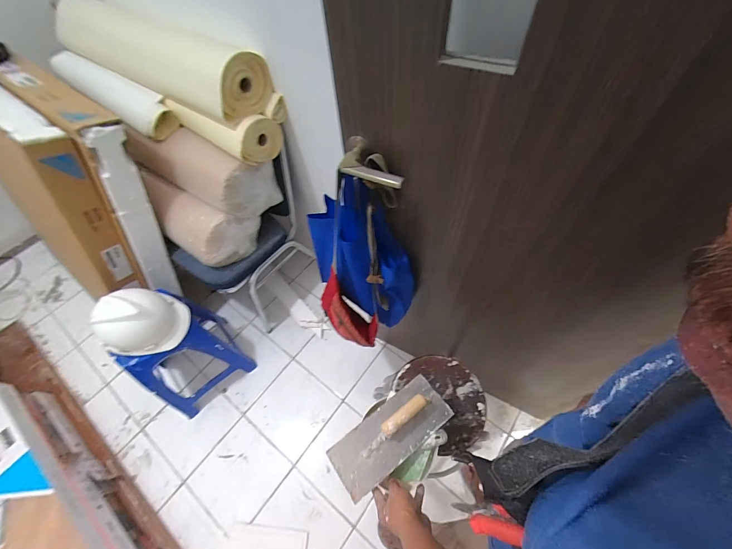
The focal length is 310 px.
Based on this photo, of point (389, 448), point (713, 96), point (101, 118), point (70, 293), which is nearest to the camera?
point (713, 96)

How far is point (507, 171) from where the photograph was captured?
1.612 feet

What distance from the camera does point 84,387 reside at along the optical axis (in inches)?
52.85

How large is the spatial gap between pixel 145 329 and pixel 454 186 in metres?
0.956

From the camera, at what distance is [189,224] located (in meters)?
1.013

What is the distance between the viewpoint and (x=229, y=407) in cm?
128.9

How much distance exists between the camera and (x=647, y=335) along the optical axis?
59.2 cm

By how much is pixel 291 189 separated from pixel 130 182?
19.65 inches

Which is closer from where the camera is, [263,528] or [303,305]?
[263,528]

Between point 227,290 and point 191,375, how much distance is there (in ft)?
1.785

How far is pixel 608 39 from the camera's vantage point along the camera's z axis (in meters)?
0.318

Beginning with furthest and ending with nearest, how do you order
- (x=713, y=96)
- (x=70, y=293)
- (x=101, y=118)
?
(x=70, y=293)
(x=101, y=118)
(x=713, y=96)

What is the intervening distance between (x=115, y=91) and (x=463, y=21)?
1.212 meters

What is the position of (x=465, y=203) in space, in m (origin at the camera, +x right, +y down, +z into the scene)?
(0.183, -0.130, 0.571)

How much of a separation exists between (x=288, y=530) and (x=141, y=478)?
60.2 centimetres

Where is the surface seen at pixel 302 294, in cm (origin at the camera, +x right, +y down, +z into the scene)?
(-31.6, 10.2, 155.7)

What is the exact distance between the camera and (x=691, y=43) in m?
0.297

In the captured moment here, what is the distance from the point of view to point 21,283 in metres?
1.625

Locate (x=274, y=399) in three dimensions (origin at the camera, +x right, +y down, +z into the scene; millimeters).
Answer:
(-382, 522, 1300)

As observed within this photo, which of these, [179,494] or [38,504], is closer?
[38,504]

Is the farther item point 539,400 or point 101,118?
point 539,400

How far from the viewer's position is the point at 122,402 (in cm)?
131.5

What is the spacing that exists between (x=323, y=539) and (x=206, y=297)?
1080 mm
